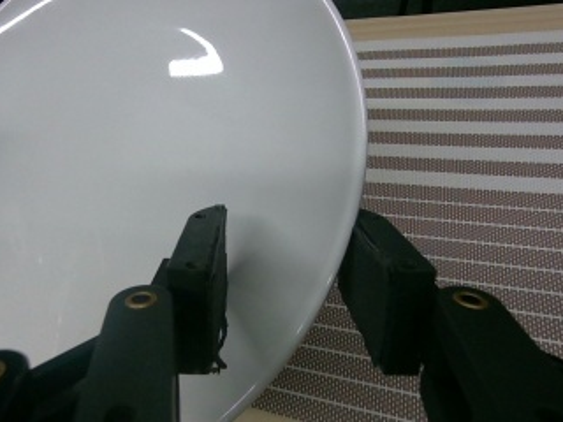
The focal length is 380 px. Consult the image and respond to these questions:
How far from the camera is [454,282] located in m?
0.222

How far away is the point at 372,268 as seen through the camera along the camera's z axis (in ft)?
0.259

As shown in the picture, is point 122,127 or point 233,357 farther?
point 122,127

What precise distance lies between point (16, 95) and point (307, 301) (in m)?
0.162

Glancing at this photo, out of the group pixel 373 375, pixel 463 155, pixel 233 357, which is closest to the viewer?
pixel 233 357

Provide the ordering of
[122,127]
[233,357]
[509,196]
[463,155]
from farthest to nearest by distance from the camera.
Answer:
[463,155], [509,196], [122,127], [233,357]

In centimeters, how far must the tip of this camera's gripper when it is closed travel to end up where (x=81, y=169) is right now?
9.2

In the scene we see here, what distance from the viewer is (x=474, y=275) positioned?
223mm

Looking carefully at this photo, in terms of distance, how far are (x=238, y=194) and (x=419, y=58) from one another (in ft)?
0.884

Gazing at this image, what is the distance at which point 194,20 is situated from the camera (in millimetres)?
141

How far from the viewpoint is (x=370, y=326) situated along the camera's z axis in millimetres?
80

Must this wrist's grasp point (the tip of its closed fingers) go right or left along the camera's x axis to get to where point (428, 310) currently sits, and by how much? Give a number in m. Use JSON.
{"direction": "right", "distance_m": 0.028}

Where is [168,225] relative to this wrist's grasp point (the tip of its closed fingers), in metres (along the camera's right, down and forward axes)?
(-0.037, -0.002, 0.009)

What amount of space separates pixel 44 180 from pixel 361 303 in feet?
0.457

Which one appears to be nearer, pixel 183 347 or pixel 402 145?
pixel 183 347

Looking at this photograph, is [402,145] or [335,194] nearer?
[335,194]

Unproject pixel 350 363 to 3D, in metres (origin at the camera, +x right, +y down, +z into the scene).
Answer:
(0.037, 0.082, 0.209)

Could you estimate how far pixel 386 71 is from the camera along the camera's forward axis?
31.7cm

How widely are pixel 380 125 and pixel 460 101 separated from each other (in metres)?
0.059

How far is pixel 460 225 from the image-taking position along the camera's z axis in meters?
0.239

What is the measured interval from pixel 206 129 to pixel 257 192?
0.123 feet

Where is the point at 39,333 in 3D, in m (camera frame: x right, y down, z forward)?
(-0.077, 0.039, 0.116)

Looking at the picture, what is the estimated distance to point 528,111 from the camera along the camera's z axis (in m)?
0.272

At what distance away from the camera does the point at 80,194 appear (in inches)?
5.69

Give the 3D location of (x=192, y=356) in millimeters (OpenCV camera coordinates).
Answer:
(-17, 28, 72)

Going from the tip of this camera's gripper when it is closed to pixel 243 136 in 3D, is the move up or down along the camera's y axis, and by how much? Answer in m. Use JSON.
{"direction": "up", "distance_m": 0.029}
